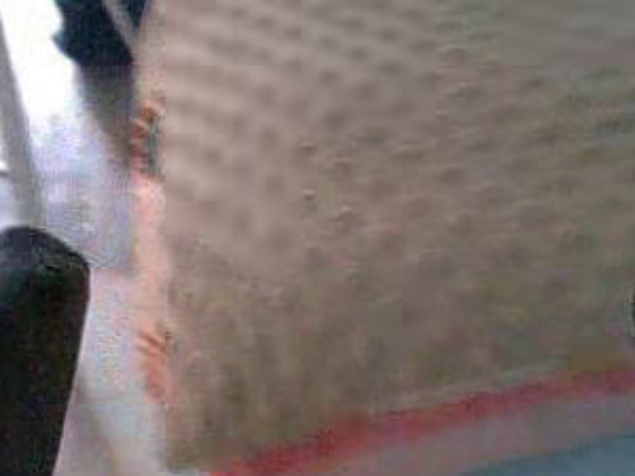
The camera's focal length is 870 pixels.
How far apart are pixel column 278, row 89 and pixel column 282, row 309 in real space, point to point? (in metres)
0.108

Tell me how far into the scene pixel column 591, row 278 sits, measured from the camera. (in metres)
0.299

What distance separates pixel column 1, row 348 from the camera? (in metres)
0.075

How far is pixel column 100, row 5 from me, looking through this camera? (in metres)
0.953

camera to pixel column 261, row 369 distance pls
(in metres)
0.304

